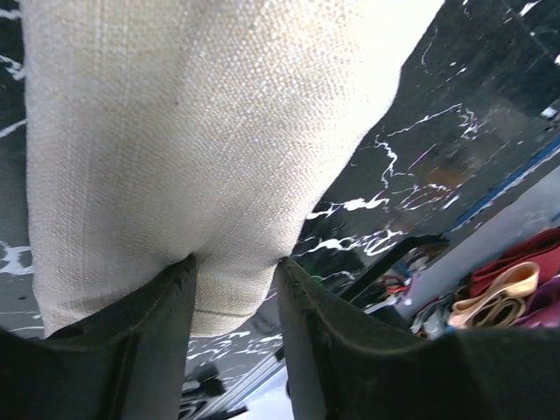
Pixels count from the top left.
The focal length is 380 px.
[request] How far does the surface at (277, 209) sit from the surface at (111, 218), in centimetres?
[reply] 5.3 centimetres
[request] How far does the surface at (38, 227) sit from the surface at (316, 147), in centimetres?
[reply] 8.1 centimetres
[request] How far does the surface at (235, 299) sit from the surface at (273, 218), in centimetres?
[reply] 5.2 centimetres
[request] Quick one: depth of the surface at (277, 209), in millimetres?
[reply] 126 millimetres
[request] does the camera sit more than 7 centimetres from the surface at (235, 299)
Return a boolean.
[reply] true
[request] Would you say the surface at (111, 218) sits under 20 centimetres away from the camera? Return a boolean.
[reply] true
